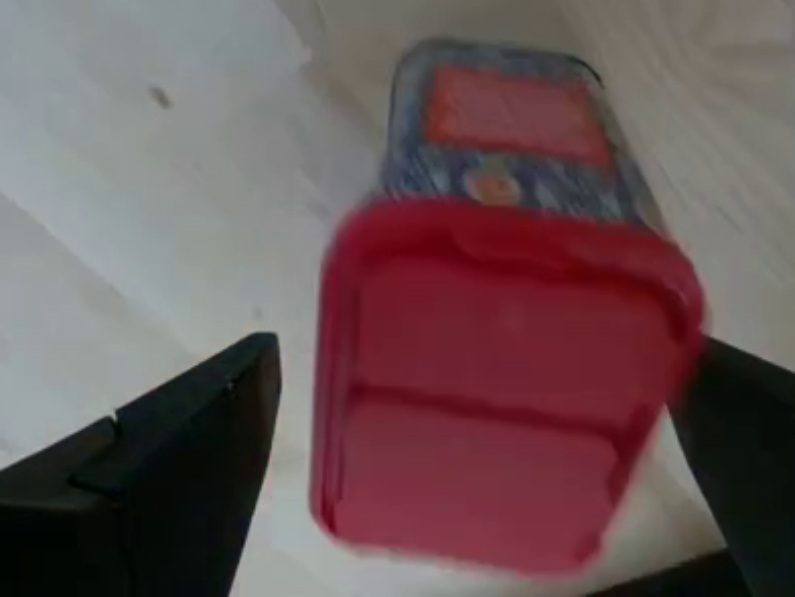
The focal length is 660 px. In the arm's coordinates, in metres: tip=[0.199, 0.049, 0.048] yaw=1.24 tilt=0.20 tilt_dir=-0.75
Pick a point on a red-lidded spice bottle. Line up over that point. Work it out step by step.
Red-lidded spice bottle: pixel (501, 372)
Spot straight below the gripper: (467, 352)
Gap right in the image: about 0.004 m
Gap up in the image: about 0.014 m (measured in the arm's xy plane; from this camera angle, the point appears below the landing spot)
Image right, in the arm's axes = (cos(yaw), sin(yaw)) = (cos(1.24), sin(1.24)) = (0.325, 0.946)
Image up, in the arm's axes = (-sin(yaw), cos(yaw)) = (-0.946, 0.325)
Move = gap right * image right + gap up * image up = 0.004 * (0.325, 0.946) + 0.014 * (-0.946, 0.325) = (-0.012, 0.008) m
Goal = tip + move = (0.199, 0.049) + (-0.012, 0.008) = (0.187, 0.057) m
Length of the move = sqrt((-0.012)^2 + 0.008^2) = 0.014 m
Lined up before the move (within 0.02 m)? 0.014 < 0.02, so yes
